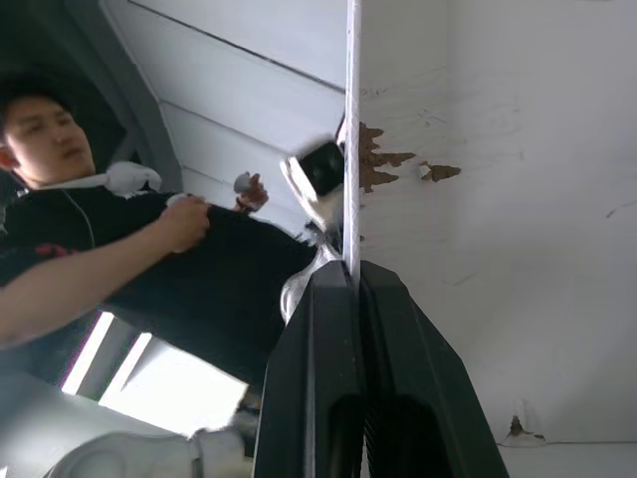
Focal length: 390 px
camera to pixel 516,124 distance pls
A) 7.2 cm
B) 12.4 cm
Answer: B)
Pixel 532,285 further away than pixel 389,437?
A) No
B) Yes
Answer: B)
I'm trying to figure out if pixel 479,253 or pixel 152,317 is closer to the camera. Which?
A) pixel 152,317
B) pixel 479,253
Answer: B)
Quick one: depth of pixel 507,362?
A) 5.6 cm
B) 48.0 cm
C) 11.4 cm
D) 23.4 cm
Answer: C)
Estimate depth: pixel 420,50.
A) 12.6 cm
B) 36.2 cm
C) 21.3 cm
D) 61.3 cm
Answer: A)
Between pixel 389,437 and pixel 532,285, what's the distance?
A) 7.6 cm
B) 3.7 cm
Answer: A)
